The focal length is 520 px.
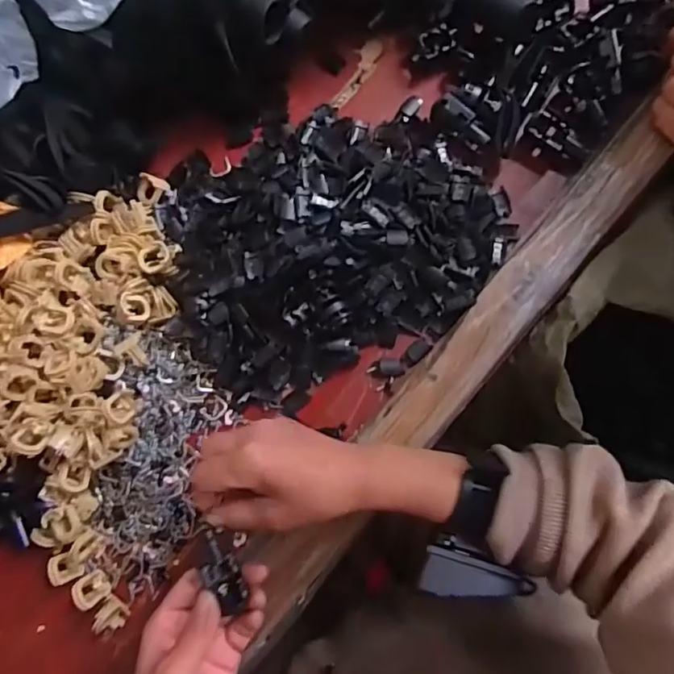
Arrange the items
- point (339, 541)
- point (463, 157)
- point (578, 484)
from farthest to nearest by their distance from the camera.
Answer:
point (463, 157)
point (339, 541)
point (578, 484)

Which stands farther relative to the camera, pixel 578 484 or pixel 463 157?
pixel 463 157

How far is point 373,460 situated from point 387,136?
27.2cm

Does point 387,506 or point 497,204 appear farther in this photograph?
point 497,204

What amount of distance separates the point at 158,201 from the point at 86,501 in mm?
251

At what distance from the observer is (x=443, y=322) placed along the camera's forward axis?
0.40m

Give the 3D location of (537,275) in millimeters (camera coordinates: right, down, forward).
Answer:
(152, -47, 393)

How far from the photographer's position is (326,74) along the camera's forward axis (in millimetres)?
457

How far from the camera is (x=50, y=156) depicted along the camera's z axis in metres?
0.39

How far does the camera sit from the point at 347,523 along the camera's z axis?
0.39 metres

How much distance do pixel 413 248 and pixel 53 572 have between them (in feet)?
1.21

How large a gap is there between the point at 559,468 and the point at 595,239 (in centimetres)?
18.2

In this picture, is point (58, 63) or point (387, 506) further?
point (58, 63)

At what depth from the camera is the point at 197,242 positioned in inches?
16.65

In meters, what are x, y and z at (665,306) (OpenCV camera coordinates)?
(0.304, -0.028, 0.479)

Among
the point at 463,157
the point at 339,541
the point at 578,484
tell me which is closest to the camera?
the point at 578,484

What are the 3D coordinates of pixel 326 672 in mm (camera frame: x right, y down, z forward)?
(-8, 260, 402)

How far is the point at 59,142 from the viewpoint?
0.39m

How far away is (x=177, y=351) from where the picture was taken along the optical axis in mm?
415

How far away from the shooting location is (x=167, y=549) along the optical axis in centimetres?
40.3

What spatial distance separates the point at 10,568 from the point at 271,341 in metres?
0.27

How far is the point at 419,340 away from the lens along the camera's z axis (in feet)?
1.35

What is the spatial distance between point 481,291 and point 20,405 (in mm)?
350
